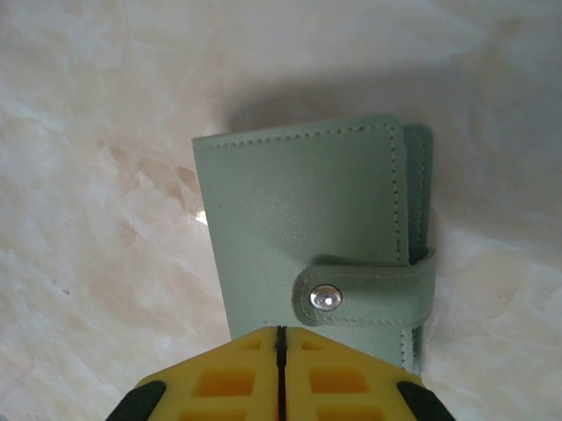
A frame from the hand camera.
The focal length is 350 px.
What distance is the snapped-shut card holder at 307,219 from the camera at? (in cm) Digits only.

10.9

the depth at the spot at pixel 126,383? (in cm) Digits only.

21.1

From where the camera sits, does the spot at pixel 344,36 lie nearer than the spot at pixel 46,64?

yep

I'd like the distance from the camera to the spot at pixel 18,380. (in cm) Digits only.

25.8

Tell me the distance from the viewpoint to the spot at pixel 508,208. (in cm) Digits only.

11.0

